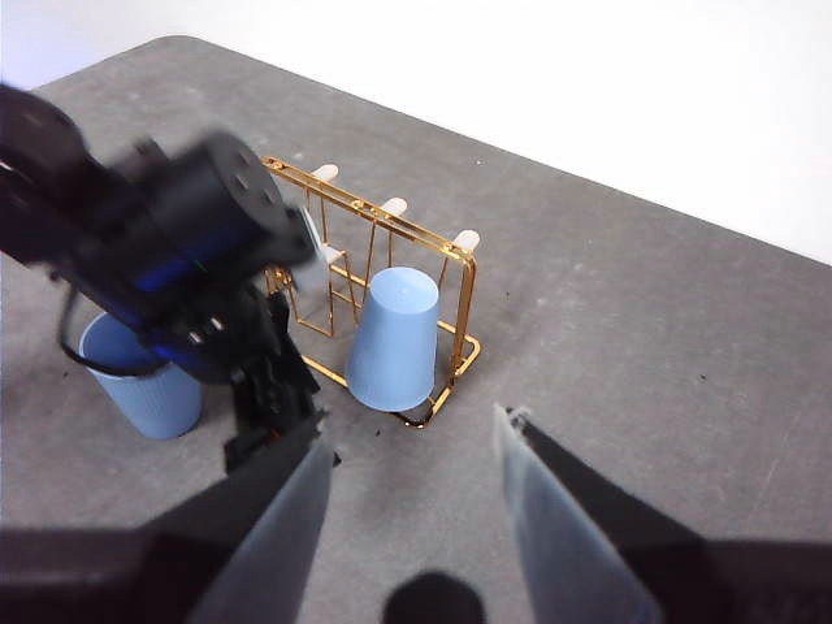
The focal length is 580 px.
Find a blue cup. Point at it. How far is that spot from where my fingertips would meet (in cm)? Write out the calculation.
Where the fingertips would meet: at (425, 423), depth ≈ 13.4 cm
Blue cup: at (391, 363), depth ≈ 47.6 cm
Ahead = object depth - fingertip depth = 47.6 - 13.4 = 34.2 cm
Right of the fingertips ≈ -2.8 cm
Down from the fingertips ≈ 1.8 cm
Total distance = √(ahead² + right² + down²) = √(34.2² + (-2.8)² + 1.8²) = 34.4 cm
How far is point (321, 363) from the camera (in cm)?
58.4
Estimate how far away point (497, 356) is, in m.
0.610
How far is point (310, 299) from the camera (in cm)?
64.1
